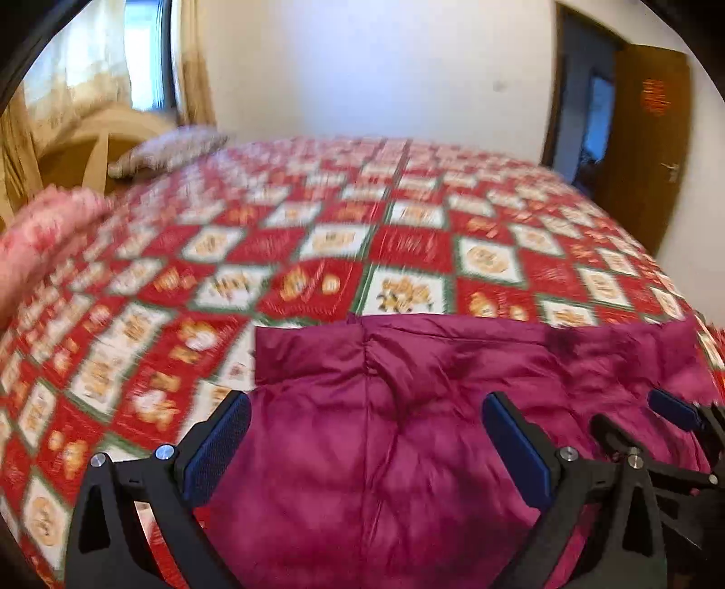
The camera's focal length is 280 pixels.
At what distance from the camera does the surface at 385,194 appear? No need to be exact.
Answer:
0.46 m
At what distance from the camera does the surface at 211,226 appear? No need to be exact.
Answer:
0.39 m
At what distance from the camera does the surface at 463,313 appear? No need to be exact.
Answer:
0.25 m
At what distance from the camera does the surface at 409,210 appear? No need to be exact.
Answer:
0.40 m
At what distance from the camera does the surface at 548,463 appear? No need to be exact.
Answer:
0.06 m
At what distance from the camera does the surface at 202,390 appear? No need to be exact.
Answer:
0.19 m
